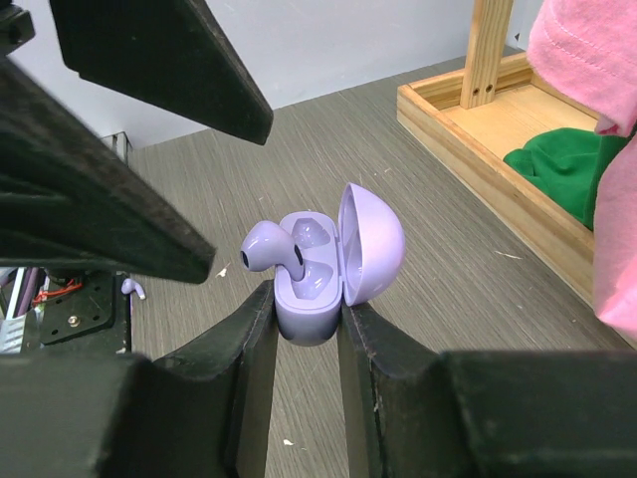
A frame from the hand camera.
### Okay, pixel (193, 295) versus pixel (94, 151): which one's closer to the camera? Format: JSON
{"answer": "pixel (94, 151)"}

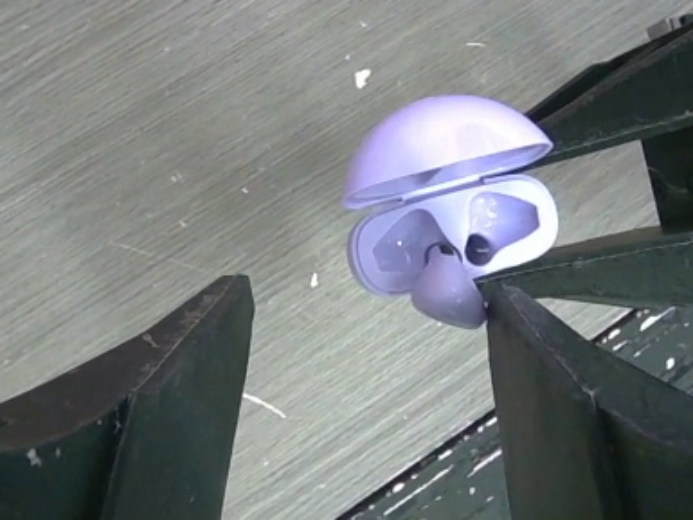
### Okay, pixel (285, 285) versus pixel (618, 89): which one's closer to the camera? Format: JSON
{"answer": "pixel (618, 89)"}

